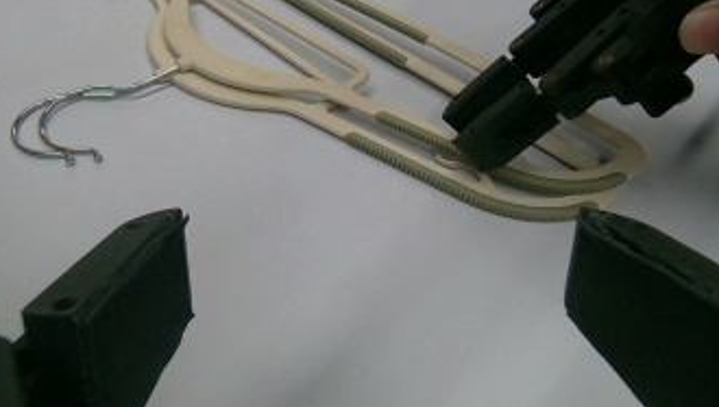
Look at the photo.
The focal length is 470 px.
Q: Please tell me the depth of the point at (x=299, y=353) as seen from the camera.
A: 6.3 inches
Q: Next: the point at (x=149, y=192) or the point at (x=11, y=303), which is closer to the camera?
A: the point at (x=11, y=303)
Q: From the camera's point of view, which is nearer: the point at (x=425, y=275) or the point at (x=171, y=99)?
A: the point at (x=425, y=275)
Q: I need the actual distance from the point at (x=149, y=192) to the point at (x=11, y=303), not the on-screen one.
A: 2.6 inches
